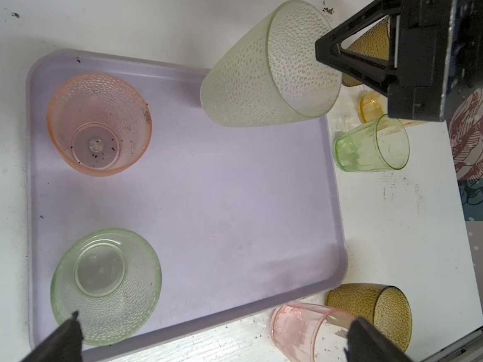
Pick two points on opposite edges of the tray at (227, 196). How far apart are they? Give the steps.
Real span ~ 38.3 cm
Edges: (28, 207), (337, 203)
Apparent span = sqrt((337 - 28)**2 + (207 - 203)**2) = 309 px
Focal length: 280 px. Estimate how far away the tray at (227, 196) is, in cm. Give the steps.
Distance = focal length * real span / apparent span = 280 * 38.3 / 309 = 34.7 cm
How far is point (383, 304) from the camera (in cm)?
32.0
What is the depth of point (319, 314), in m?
0.288
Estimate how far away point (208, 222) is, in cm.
32.1
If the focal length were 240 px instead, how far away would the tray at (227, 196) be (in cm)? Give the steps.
Distance = focal length * real span / apparent span = 240 * 38.3 / 309 = 29.7 cm
